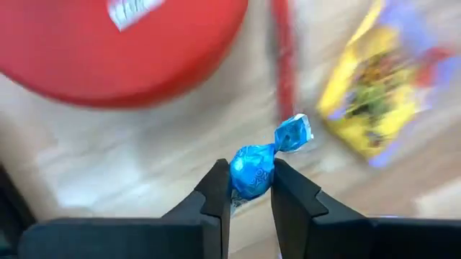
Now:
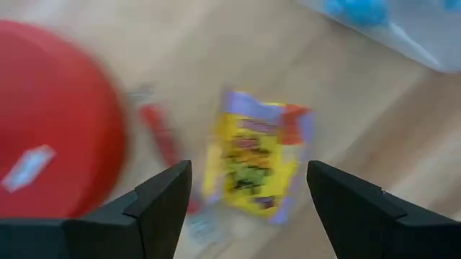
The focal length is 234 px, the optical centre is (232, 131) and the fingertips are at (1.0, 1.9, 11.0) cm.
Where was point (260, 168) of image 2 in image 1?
[386, 100]
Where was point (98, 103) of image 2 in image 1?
out of view
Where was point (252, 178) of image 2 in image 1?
[376, 107]
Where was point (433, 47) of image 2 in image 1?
out of view
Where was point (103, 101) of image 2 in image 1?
out of view
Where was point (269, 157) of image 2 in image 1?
[395, 92]
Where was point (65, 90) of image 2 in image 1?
out of view
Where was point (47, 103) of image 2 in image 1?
out of view
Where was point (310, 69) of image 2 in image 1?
out of view
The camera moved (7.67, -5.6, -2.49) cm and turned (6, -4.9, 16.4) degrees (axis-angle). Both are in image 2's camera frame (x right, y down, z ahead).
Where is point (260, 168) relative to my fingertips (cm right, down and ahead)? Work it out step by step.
In image 1: (386, 100)
Lens distortion: small
Without the rotation = (386, 100) rotated by (-6, 4.9, -16.4) degrees = (400, 77)
Shift in x = 400 - 260 = 140 px
Pixels from centre = 400 - 232 = 168 px
Depth = (focal length * move right - pixels from centre * move ahead) / shift = (234 * 7.67 - 168 * (-2.49)) / 140 = (1794.78 - (-418.32)) / 140 = 2213.1 / 140 = 15.8 cm
Right of the camera = (x - centre x) * depth / focal length = (260 - 232) * 15.8 / 234 = 1.9 cm
Down from the camera = (y - centre y) * depth / focal length = (168 - 131) * 15.8 / 234 = 2.5 cm
Offset = (right, down, depth) - fingertips = (1.9, 2.5, 15.8) - (1.0, 1.9, 11.0) = (0.9, 0.6, 4.8) cm
Between the fingers? no
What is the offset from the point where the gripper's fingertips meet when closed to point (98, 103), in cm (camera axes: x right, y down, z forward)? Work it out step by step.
In image 1: out of view, so can't triangulate
Depth ≈ 14.4 cm
Right of the camera = (x - centre x) * depth / focal length = (98 - 232) * 14.4 / 234 = -8.2 cm
Down from the camera = (y - centre y) * depth / focal length = (103 - 131) * 14.4 / 234 = -1.7 cm
Offset = (right, down, depth) - fingertips = (-8.2, -1.7, 14.4) - (1.0, 1.9, 11.0) = (-9.2, -3.6, 3.4) cm
Between the fingers? no
